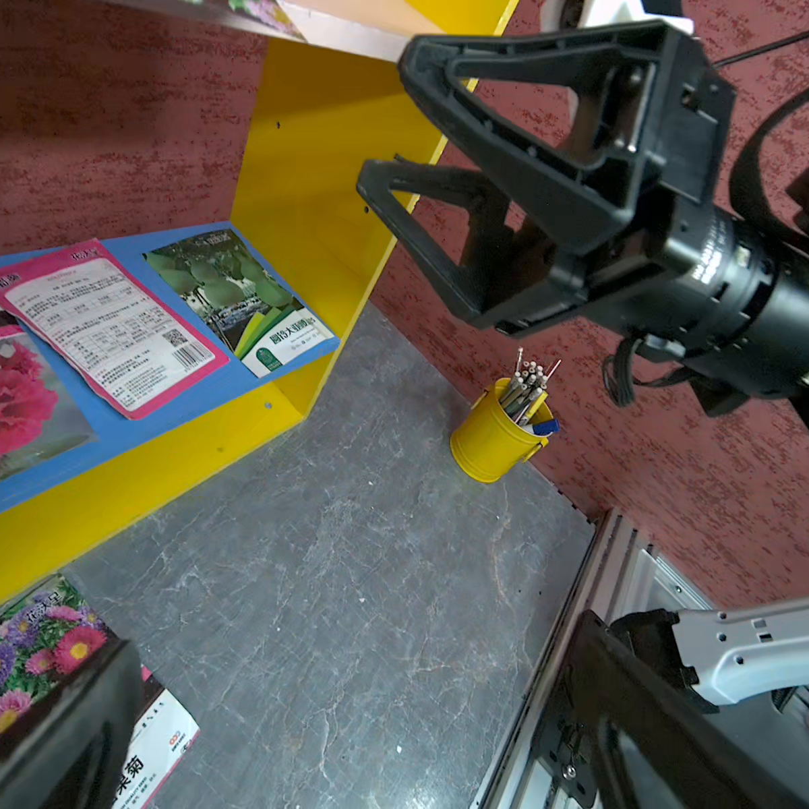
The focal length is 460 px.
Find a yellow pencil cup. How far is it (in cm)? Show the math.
Location: (493, 445)
Endpoints: (473, 406), (513, 465)
Apparent size = √((513 - 473)² + (465 - 406)²) = 71 px
True size ≈ 9.2 cm
Distance = focal length · true size / apparent size = 460 · 9.2 / 71 = 59.6 cm
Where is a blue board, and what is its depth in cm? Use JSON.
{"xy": [120, 433], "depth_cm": 33.2}
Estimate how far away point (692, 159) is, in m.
0.137
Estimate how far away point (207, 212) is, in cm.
71.0
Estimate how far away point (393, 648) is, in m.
0.468
